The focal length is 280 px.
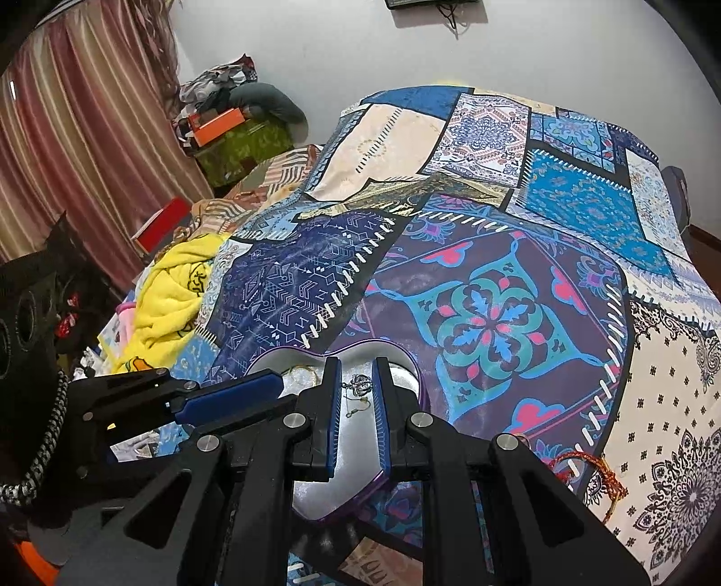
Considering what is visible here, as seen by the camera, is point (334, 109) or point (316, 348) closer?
point (316, 348)

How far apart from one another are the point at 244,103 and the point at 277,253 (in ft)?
4.666

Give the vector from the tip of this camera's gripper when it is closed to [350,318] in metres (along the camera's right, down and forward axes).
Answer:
(-0.002, -0.022, 0.070)

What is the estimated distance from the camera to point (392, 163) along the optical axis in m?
0.450

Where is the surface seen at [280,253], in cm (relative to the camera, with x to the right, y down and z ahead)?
(-7.0, -4.4, 26.4)

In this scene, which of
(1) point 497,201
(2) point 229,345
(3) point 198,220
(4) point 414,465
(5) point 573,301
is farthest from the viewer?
(3) point 198,220

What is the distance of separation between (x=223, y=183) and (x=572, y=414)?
1820 mm

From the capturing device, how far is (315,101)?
1294 mm

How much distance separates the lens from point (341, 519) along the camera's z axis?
0.115m

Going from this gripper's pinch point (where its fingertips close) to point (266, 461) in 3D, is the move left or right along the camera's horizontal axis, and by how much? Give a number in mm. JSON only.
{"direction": "left", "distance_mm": 23}

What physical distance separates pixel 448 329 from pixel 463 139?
452mm

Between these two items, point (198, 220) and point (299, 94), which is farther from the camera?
point (299, 94)

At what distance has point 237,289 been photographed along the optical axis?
0.892ft

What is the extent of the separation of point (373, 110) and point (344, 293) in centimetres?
48.8

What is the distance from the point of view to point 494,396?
137 millimetres

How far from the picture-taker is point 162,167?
1306mm

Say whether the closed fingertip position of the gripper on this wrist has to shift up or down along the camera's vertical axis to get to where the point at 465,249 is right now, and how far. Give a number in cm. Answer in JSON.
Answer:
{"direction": "up", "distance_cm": 7.3}

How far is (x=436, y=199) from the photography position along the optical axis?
25.5 centimetres

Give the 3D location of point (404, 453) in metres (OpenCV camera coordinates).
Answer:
(0.015, 0.044, 0.070)

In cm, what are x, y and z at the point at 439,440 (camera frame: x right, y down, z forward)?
(2.5, 4.1, 7.0)

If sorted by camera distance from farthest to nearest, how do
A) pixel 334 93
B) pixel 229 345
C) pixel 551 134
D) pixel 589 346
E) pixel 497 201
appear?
1. pixel 334 93
2. pixel 551 134
3. pixel 497 201
4. pixel 229 345
5. pixel 589 346

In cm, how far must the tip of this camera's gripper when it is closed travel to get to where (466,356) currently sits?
7.3

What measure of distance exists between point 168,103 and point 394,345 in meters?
2.217

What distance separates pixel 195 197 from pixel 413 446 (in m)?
1.907

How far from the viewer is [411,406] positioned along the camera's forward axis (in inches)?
3.51

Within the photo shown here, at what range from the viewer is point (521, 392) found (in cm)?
13.1

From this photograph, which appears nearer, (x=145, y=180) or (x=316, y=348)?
(x=316, y=348)
